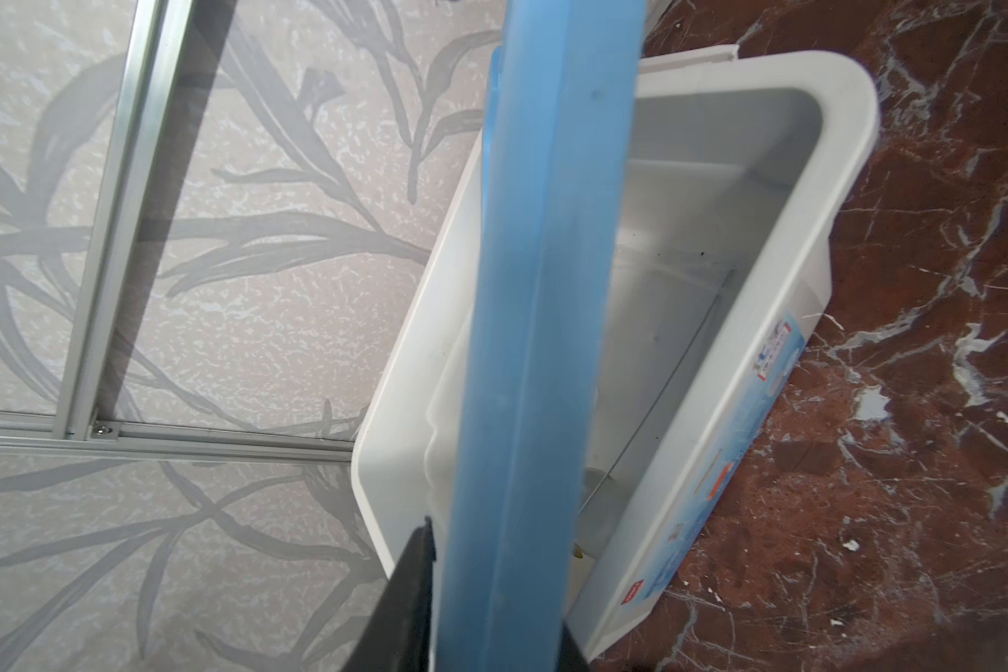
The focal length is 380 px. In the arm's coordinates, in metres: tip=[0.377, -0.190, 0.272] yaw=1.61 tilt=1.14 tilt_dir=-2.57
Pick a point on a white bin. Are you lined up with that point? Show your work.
White bin: pixel (745, 306)
Spot straight below the gripper: (638, 540)
Error right in the image ≈ 0.059 m
Error up in the image ≈ 0.075 m
Image right, in the arm's axes = (cos(yaw), sin(yaw)) = (cos(1.61), sin(1.61)) = (-0.039, 0.999)
Image up, in the arm's axes = (-sin(yaw), cos(yaw)) = (-0.999, -0.039)
Move = error right × image right + error up × image up = 0.059 × (-0.039, 0.999) + 0.075 × (-0.999, -0.039) = (-0.077, 0.056) m
Goal = tip + move = (0.377, -0.190) + (-0.077, 0.056) = (0.300, -0.134) m
Distance to move = √((-0.077)² + 0.056²) = 0.095 m
Lined up (within 0.02 m)? 0.095 ≥ 0.02, so no
